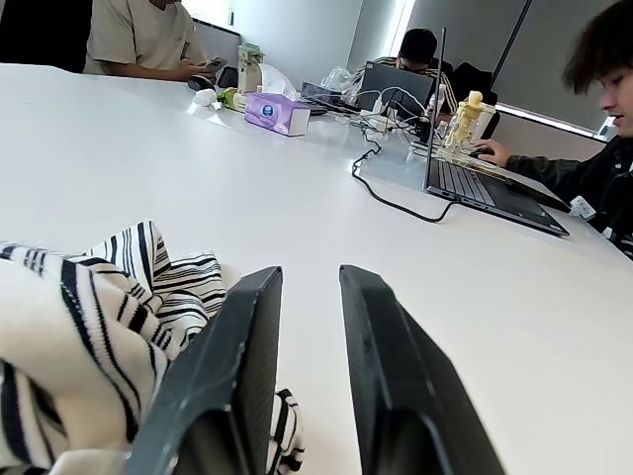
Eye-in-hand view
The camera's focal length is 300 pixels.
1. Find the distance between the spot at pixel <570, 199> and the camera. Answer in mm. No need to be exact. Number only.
883
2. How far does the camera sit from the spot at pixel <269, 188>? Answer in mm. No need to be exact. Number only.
402
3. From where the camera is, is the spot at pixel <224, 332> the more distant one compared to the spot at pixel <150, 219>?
No
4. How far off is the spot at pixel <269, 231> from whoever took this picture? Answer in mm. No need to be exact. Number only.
309
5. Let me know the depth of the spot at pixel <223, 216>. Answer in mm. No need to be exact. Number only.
311
